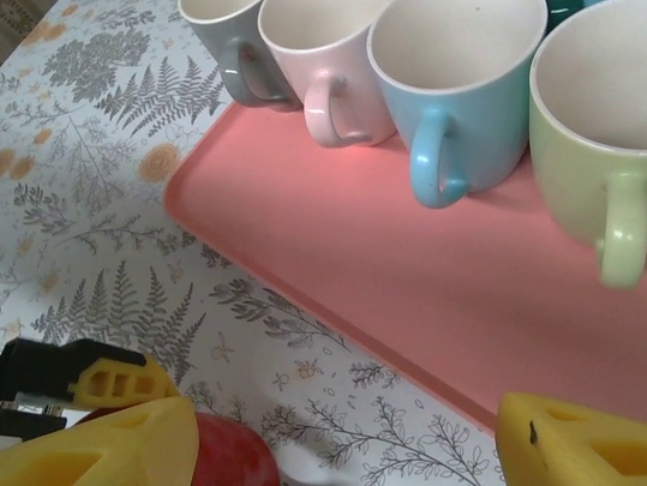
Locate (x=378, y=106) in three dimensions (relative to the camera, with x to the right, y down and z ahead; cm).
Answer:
(3.4, -8.4, 28.7)

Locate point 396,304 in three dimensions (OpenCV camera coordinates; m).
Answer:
(0.043, 0.036, 0.273)

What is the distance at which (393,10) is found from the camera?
23.5 centimetres

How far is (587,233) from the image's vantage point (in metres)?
0.225

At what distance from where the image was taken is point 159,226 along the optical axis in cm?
37.3

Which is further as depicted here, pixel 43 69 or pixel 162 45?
pixel 43 69

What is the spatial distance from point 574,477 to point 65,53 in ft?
2.129

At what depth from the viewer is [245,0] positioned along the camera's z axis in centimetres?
33.6

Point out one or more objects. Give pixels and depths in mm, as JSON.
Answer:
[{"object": "mugs", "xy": [457, 59], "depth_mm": 257}]

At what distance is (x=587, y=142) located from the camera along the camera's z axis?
16.8 centimetres

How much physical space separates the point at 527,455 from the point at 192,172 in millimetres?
345

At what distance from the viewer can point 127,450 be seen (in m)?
0.070

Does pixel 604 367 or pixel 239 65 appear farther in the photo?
pixel 239 65

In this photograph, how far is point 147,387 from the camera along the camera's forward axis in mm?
222

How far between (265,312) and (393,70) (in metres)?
0.166

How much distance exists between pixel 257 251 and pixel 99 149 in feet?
0.743

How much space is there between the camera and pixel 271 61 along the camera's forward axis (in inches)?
12.23

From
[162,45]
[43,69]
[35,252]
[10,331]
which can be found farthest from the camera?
[43,69]
